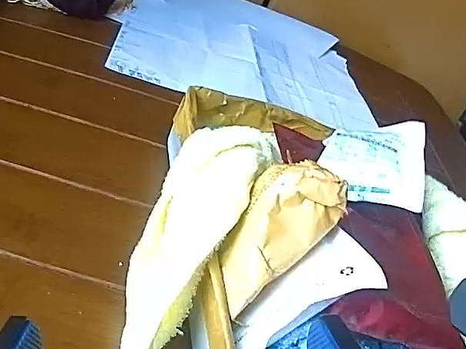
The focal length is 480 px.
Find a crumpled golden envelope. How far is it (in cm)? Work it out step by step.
Pixel: (290, 226)
Edges: (220, 271), (331, 172)
Apparent size = sqrt((331 - 220)^2 + (271 - 172)^2) = 149 px
Actual size: about 6.0 cm
Distance from the camera = focal length * actual size / apparent size = 480 * 6.0 / 149 = 19.3 cm
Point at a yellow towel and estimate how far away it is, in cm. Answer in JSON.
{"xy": [190, 234], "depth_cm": 18.6}
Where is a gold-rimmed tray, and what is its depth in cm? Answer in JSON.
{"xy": [217, 334], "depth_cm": 17.8}
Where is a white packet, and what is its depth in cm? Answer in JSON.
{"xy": [375, 165], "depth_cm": 22.7}
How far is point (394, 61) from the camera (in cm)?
69.1
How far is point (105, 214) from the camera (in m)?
0.26
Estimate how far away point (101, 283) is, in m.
0.23
